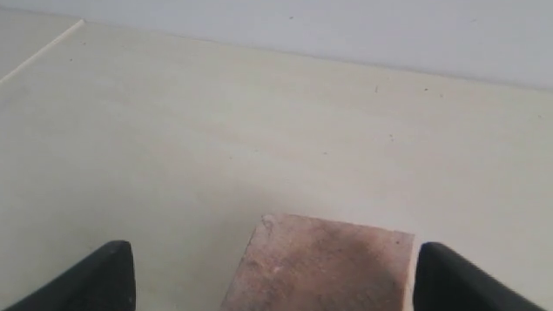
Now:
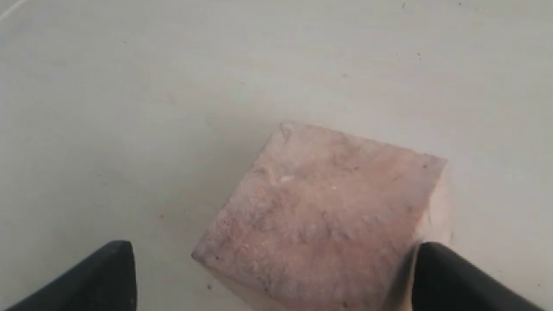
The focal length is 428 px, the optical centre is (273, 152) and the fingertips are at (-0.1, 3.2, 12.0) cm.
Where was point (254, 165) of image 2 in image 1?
[245, 259]
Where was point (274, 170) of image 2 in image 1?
[265, 261]
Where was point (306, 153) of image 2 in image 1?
[291, 242]
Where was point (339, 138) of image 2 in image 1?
[318, 224]
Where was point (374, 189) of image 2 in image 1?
[359, 268]
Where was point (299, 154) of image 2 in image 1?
[284, 244]
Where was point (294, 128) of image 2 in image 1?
[275, 219]
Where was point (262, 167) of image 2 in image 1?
[253, 260]
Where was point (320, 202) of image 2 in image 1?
[313, 287]
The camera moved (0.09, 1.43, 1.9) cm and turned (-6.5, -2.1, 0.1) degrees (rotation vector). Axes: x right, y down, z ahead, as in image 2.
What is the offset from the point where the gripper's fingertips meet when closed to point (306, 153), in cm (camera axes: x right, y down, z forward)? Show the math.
Match in image 1: (291, 242)
Lens distortion: small
With the camera's turn undone = (291, 242) rotated by (6.5, 2.1, -0.1) degrees = (306, 192)
Shift in y = 192 - 153 = 39 px
Pixels from centre = 192 - 152 = 40 px
Depth = (focal length · move down - pixels from centre · move ahead) / shift = (428 · 1.43 - 40 · 1.9) / 39 = (612.04 - 76) / 39 = 536.04 / 39 = 13.7 cm
Right of the camera = (x - centre x) · depth / focal length = (306 - 273) · 13.7 / 428 = 1.1 cm
Down from the camera = (y - centre y) · depth / focal length = (153 - 152) · 13.7 / 428 = 0.0 cm
Offset = (right, down, depth) - fingertips = (1.1, 0.0, 13.7) - (-0.1, 3.2, 12.0) = (1.2, -3.2, 1.7) cm
If I closed now, would that point be between the fingertips? no
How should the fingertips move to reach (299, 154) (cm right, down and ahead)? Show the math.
Match in image 1: (284, 244)
Lens distortion: small
With the camera's turn undone = (284, 244) rotated by (6.5, 2.1, -0.1) degrees = (300, 194)
Shift in y = 194 - 154 = 40 px
Pixels from centre = 194 - 152 = 42 px
Depth = (focal length · move down - pixels from centre · move ahead) / shift = (428 · 1.43 - 42 · 1.9) / 40 = (612.04 - 79.8) / 40 = 532.24 / 40 = 13.3 cm
Right of the camera = (x - centre x) · depth / focal length = (299 - 273) · 13.3 / 428 = 0.8 cm
Down from the camera = (y - centre y) · depth / focal length = (154 - 152) · 13.3 / 428 = 0.1 cm
Offset = (right, down, depth) - fingertips = (0.8, 0.1, 13.3) - (-0.1, 3.2, 12.0) = (0.9, -3.1, 1.3) cm
If I closed now, would that point be between the fingertips? no
